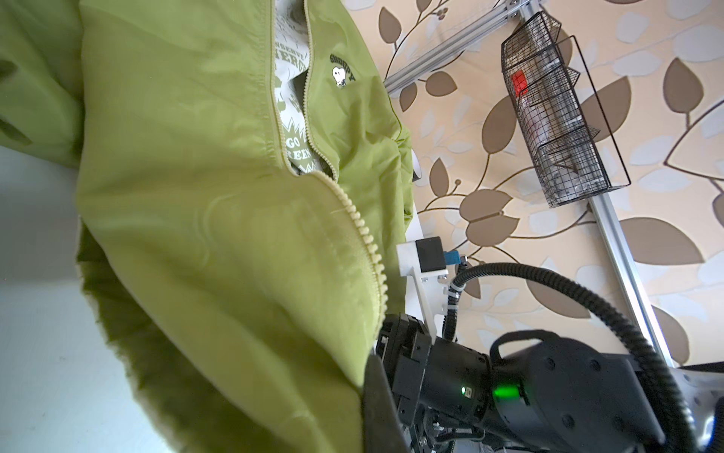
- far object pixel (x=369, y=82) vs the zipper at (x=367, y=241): Pixel (x=369, y=82).
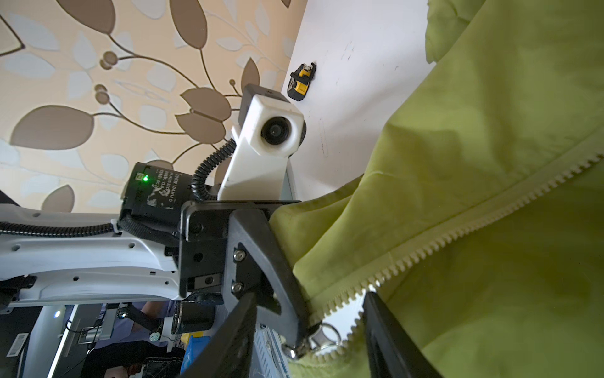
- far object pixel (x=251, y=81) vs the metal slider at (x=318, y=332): Pixel (x=251, y=81).
